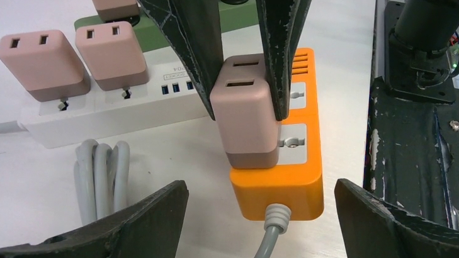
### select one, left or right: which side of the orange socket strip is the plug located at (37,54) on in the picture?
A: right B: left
B

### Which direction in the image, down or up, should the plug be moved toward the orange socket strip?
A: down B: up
A

